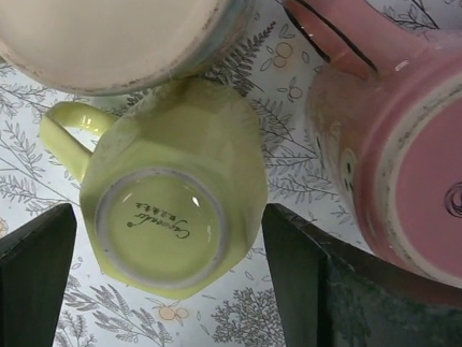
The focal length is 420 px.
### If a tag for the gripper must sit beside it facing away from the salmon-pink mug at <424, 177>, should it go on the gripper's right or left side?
left

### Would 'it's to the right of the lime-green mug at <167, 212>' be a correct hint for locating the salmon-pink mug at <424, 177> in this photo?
yes

